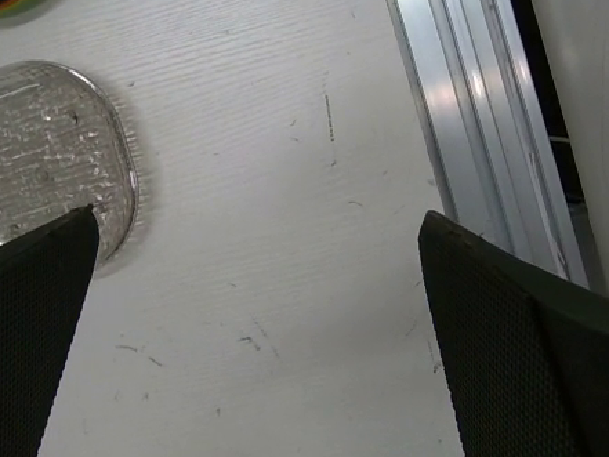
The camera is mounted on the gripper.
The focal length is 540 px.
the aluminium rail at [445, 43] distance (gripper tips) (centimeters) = 24
